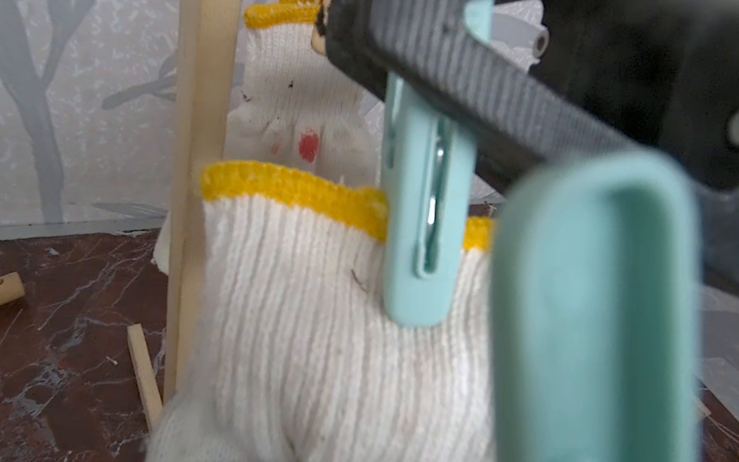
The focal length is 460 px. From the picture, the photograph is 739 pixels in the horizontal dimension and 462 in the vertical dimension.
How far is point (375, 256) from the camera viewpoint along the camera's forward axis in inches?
3.63

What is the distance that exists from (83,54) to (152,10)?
7.4 cm

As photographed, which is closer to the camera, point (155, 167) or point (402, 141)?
point (402, 141)

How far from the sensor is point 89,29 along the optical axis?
397 millimetres

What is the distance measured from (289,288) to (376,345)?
0.063 feet

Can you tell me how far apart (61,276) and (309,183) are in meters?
0.46

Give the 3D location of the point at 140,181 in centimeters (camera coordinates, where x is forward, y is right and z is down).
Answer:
(51.8, -26.9, -5.4)

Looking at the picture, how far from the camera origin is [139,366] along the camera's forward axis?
0.38 metres

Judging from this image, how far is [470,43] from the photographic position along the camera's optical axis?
0.227 ft

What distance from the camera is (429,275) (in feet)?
0.28

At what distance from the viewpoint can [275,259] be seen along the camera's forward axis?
0.09 meters

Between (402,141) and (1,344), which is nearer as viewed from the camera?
(402,141)

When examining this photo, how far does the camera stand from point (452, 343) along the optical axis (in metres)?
0.09

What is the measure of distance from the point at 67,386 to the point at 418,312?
40.1cm

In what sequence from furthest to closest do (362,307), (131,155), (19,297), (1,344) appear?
(131,155)
(19,297)
(1,344)
(362,307)

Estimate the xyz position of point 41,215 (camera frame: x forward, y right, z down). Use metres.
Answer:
(0.486, -0.370, -0.016)

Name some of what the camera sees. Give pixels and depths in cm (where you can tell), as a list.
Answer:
- teal clip (424, 225): 8.4 cm
- off-white glove (311, 340)

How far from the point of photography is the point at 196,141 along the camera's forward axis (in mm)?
152
